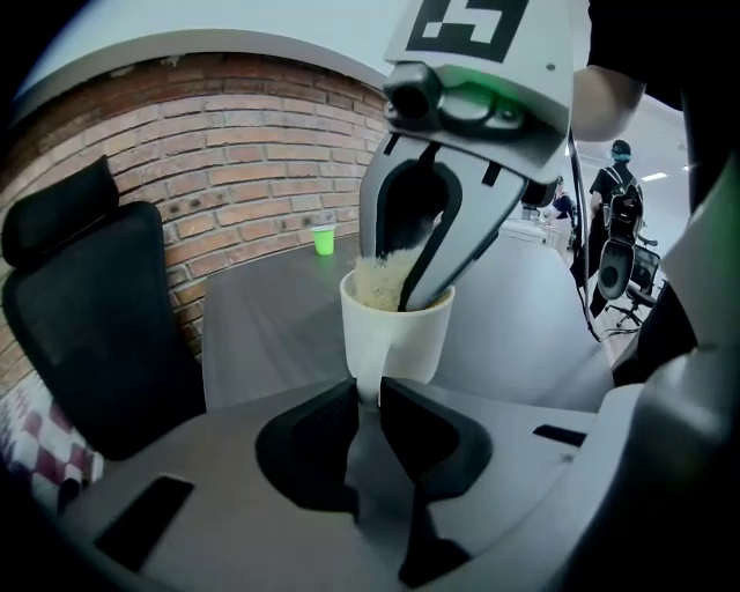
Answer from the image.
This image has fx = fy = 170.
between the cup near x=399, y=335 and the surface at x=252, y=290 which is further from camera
the surface at x=252, y=290

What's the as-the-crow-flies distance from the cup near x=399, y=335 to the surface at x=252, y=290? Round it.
about 14 in

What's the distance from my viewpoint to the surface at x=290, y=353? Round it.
about 7 in

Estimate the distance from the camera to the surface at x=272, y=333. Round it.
about 8 in

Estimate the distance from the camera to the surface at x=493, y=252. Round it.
about 20 in

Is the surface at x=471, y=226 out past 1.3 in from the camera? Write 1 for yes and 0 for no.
1

